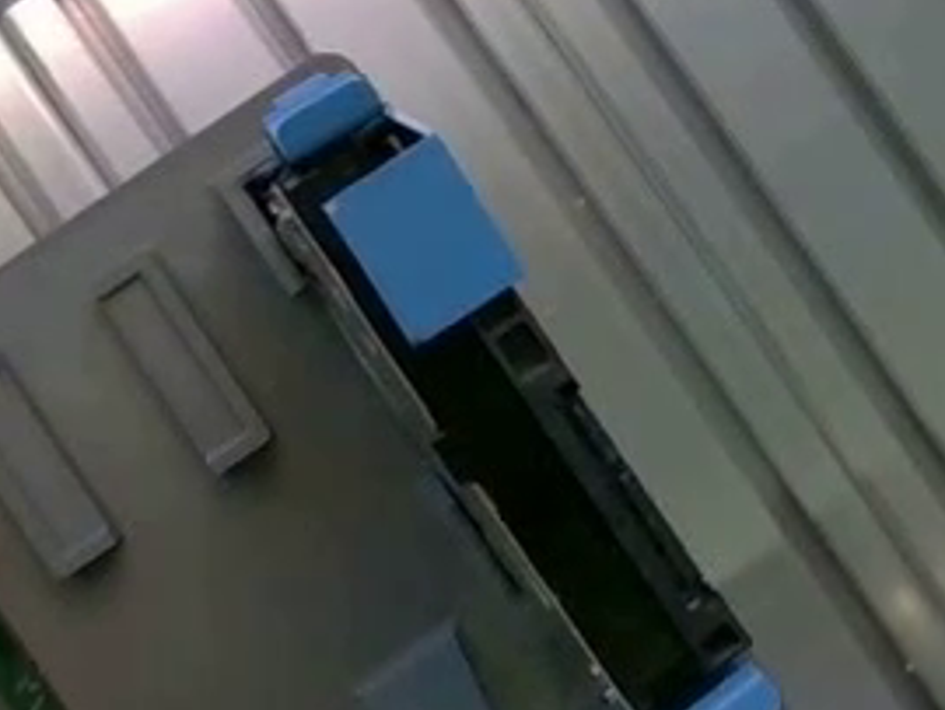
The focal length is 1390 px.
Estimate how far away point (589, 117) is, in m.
0.37
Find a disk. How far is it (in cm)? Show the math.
Location: (533, 428)
Opposite edges: (437, 466), (571, 376)
Apparent span = sqrt((571 - 437)^2 + (466 - 376)^2) = 161 px
Physical span: about 2.5 cm
Distance from the camera = focal length * physical span / apparent span = 1390 * 2.5 / 161 = 21.6 cm
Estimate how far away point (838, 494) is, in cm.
36.8
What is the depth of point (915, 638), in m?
0.37
